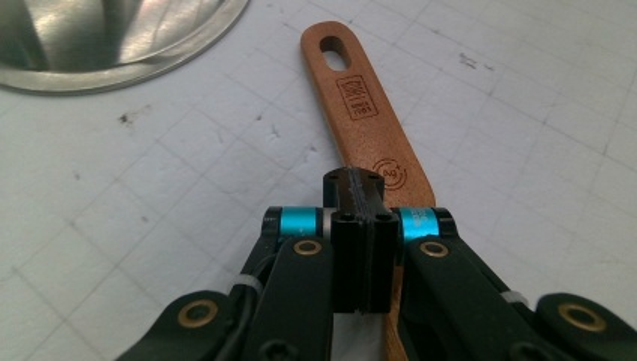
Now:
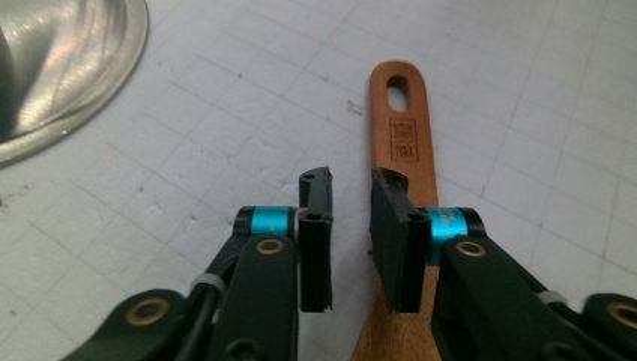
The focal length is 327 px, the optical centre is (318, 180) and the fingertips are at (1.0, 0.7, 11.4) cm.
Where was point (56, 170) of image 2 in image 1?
[176, 94]
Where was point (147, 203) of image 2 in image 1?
[267, 132]
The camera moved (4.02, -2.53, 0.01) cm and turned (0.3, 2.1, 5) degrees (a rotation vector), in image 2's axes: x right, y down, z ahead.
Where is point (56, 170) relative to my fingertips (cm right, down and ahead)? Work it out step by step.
Same point in image 1: (176, 94)
Lens distortion: small
With the camera's turn undone = (176, 94) rotated by (-0.3, -2.1, -5) degrees = (155, 108)
Shift in x = 155 − 56 = 99 px
Pixels from centre = 155 − 318 = -163 px
Depth = (focal length × move right − pixels from centre × move ahead) / shift = (327 × 4.02 − (-163) × 0.01) / 99 = (1314.54 − (-1.63)) / 99 = 1316.17 / 99 = 13.3 cm
Right of the camera = (x − centre x) × depth / focal length = (56 − 318) × 13.3 / 327 = -10.7 cm
Down from the camera = (y − centre y) × depth / focal length = (170 − 180) × 13.3 / 327 = -0.4 cm
From the fingertips = (right, down, depth) − fingertips = (-10.7, -0.4, 13.3) − (1.0, 0.7, 11.4) = (-11.7, -1.1, 1.9) cm
Between the fingers? no
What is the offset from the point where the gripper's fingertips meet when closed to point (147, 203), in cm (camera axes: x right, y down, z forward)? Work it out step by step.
Same point in image 1: (267, 132)
Lens distortion: small
With the camera's turn undone = (267, 132) rotated by (-0.3, -2.1, -5) degrees = (251, 139)
Shift in x = 251 − 147 = 104 px
Pixels from centre = 251 − 318 = -67 px
Depth = (focal length × move right − pixels from centre × move ahead) / shift = (327 × 4.02 − (-67) × 0.01) / 104 = (1314.54 − (-0.67)) / 104 = 1315.21 / 104 = 12.6 cm
Right of the camera = (x − centre x) × depth / focal length = (147 − 318) × 12.6 / 327 = -6.6 cm
Down from the camera = (y − centre y) × depth / focal length = (203 − 180) × 12.6 / 327 = 0.9 cm
From the fingertips = (right, down, depth) − fingertips = (-6.6, 0.9, 12.6) − (1.0, 0.7, 11.4) = (-7.6, 0.2, 1.2) cm
Between the fingers? no
